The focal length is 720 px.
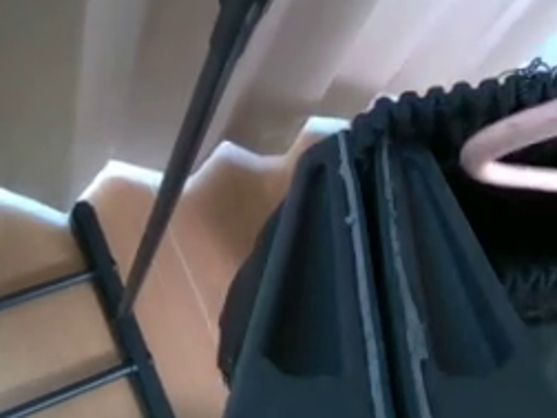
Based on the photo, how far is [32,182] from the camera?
1143 millimetres

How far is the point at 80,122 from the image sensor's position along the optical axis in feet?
3.189

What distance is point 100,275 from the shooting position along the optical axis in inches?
47.91

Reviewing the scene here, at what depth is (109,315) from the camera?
1199 millimetres

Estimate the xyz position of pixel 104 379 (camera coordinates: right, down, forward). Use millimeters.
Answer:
(-272, 267, 1162)

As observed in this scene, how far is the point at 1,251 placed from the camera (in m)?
1.196

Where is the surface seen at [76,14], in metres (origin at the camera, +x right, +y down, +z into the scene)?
(-0.209, -0.204, 0.753)

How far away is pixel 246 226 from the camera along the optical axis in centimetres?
136.2

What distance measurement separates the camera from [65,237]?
123.9 cm

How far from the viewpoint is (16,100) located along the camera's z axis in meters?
0.906

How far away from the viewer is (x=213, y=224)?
4.420 ft
